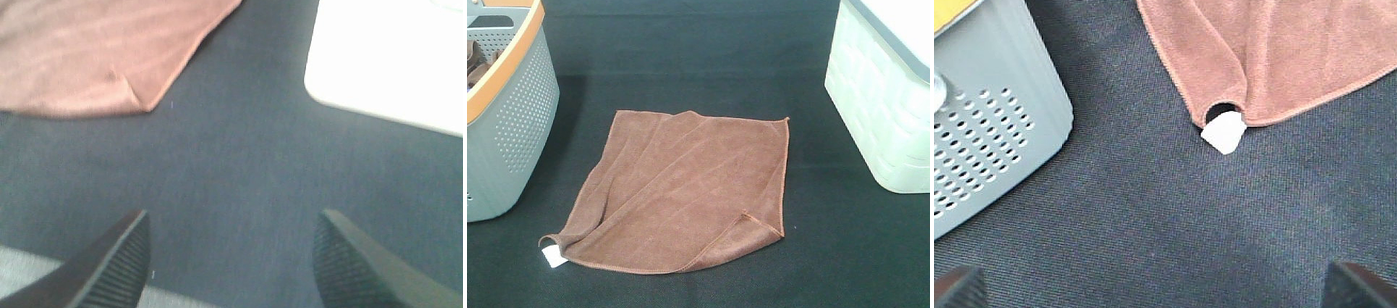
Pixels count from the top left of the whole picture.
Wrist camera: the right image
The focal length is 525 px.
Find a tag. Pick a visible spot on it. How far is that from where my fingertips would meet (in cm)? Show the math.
Where the fingertips would meet: at (1152, 301), depth ≈ 12.1 cm
Tag: at (1221, 132), depth ≈ 37.3 cm
Ahead = object depth - fingertip depth = 37.3 - 12.1 = 25.2 cm
Right of the fingertips ≈ 4.9 cm
Down from the fingertips ≈ -5.3 cm
Straight-line distance = √(ahead² + right² + down²) = √(25.2² + 4.9² + (-5.3)²) = 26.2 cm
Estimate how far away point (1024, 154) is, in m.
0.36
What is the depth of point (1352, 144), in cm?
36.9
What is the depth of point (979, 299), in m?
0.11
